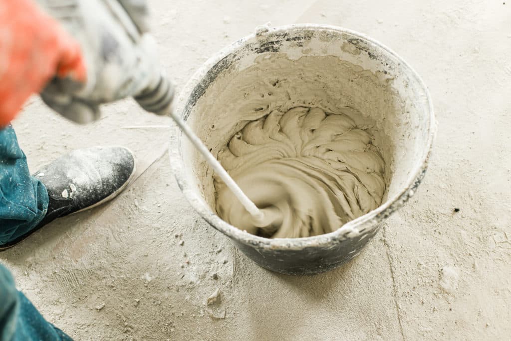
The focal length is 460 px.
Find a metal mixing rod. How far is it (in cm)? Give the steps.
Position in the image: (162, 107)
Endpoints: (148, 87), (265, 224)
Size in the image = √((265 - 148)² + (224 - 87)²) = 180 px
Real size ≈ 23.2 cm
Distance from the camera = focal length × real size / size in the image = 460 × 23.2 / 180 = 59.3 cm
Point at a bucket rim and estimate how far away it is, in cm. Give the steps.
Position in the image: (316, 240)
Endpoints: (168, 148), (428, 163)
Size in the image = √((428 - 168)² + (163 - 148)²) = 260 px
Real size ≈ 39.2 cm
Distance from the camera = focal length × real size / size in the image = 460 × 39.2 / 260 = 69.4 cm
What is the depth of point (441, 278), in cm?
98.7
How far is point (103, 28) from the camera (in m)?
0.496
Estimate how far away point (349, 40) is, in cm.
82.9
